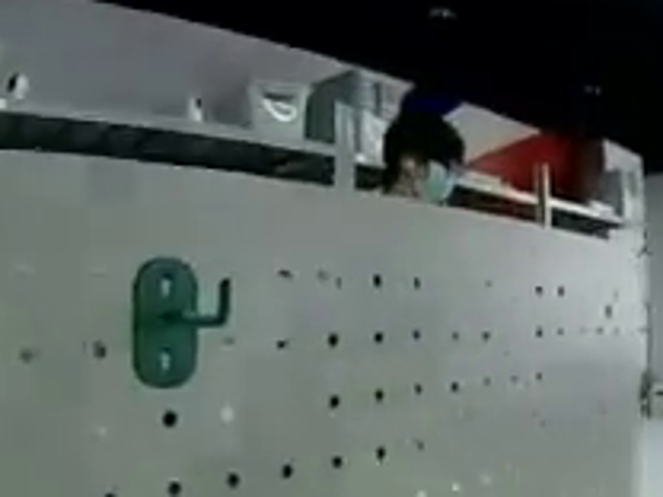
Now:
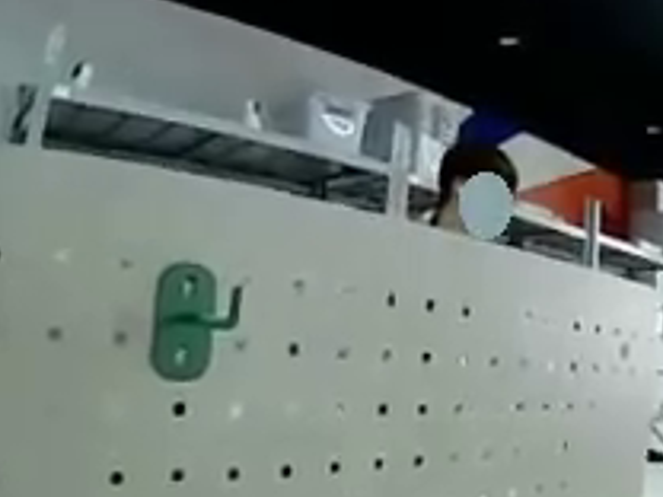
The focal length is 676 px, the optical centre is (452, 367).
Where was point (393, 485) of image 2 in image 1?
[396, 475]
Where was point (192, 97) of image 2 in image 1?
[131, 97]
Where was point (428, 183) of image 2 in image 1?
[374, 161]
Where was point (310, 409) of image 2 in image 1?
[304, 404]
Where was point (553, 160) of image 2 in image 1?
[497, 128]
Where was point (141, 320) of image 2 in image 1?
[120, 326]
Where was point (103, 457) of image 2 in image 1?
[94, 478]
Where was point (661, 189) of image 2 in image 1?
[607, 148]
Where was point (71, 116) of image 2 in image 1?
[12, 127]
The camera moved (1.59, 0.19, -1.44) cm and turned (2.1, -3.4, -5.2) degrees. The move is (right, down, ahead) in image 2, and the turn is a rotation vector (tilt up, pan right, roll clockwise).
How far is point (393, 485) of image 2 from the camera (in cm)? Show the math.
Same point in image 1: (396, 475)
Lens distortion: small
Corrected for the turn = (396, 475) rotated by (-2.1, 3.4, 5.2) degrees = (425, 496)
Disparity in x = 425 - 393 = 32 px
Pixels from centre = 425 - 452 = -27 px
Depth = (focal length * move right - pixels from centre * move ahead) / disparity = (676 * 1.59 - (-27) * (-1.44)) / 32 = (1074.84 - 38.88) / 32 = 1035.96 / 32 = 32.4 cm
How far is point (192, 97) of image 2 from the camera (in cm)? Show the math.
Same point in image 1: (131, 97)
Lens distortion: too large to triangulate
Depth ~ 264.2 cm
